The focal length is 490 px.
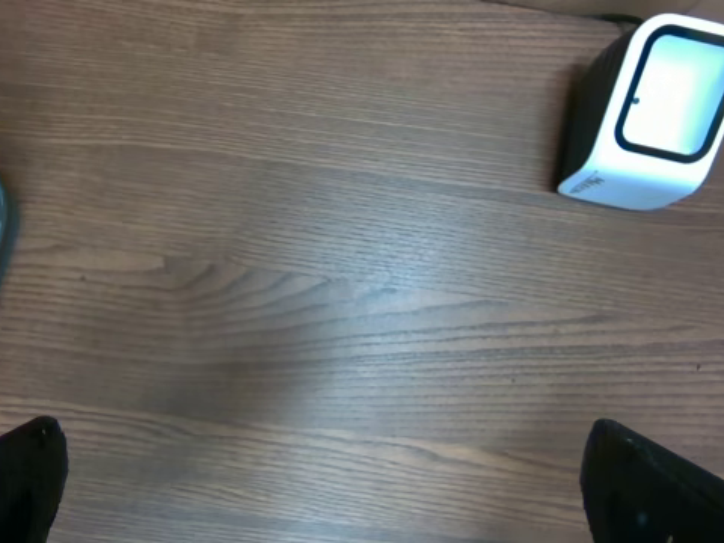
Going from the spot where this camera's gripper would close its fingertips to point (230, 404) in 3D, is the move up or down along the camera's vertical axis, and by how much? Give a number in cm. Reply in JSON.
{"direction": "down", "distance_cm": 7.2}

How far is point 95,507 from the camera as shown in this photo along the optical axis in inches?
14.33

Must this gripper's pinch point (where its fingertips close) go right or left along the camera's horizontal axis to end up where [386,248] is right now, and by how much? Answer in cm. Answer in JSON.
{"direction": "right", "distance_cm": 2.9}

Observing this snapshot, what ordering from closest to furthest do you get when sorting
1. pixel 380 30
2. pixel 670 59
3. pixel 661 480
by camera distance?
pixel 661 480, pixel 670 59, pixel 380 30

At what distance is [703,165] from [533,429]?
0.23 metres

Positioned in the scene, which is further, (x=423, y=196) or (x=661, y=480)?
(x=423, y=196)

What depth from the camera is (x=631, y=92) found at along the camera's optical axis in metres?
0.36

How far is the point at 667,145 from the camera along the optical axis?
368 mm

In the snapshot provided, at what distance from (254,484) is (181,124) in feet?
0.98

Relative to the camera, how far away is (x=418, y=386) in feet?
1.32

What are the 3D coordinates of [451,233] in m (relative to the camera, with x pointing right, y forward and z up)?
(0.073, 0.415, 0.032)

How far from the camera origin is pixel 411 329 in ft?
1.33

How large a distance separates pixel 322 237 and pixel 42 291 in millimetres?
229

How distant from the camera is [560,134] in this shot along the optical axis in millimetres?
433

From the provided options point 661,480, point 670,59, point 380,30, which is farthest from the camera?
point 380,30

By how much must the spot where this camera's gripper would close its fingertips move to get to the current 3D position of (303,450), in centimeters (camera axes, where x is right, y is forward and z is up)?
(-3.8, 29.4, -10.9)

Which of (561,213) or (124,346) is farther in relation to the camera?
(561,213)

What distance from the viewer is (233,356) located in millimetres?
385

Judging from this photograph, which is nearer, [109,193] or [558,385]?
[109,193]

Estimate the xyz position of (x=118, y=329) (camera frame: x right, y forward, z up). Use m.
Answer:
(-0.195, 0.375, -0.046)

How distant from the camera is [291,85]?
0.41m

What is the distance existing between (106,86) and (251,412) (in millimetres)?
292

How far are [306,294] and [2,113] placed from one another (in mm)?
291

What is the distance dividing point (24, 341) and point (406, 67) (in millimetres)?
385

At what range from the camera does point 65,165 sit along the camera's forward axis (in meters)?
0.38

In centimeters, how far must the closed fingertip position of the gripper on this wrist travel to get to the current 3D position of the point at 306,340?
30.2

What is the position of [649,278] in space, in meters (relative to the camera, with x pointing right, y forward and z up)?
(0.241, 0.434, -0.006)
